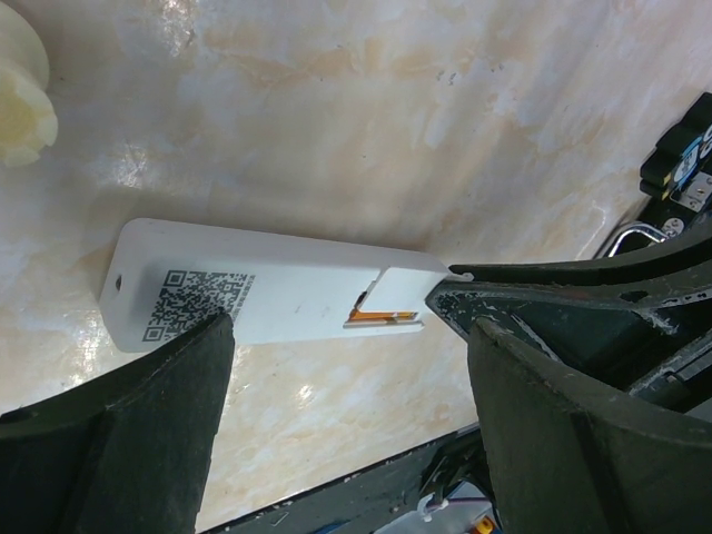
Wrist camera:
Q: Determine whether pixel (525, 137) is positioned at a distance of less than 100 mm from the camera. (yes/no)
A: No
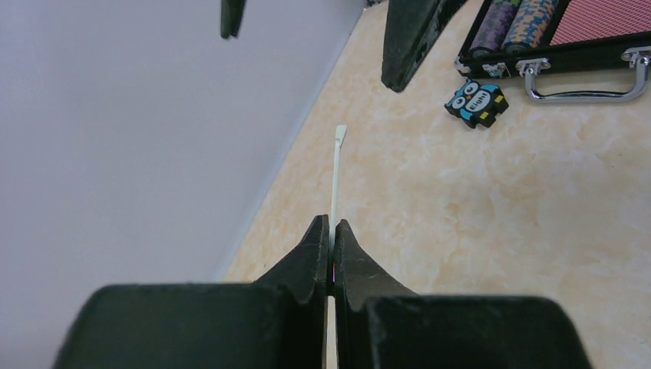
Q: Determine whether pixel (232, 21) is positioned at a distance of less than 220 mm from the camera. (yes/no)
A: Yes
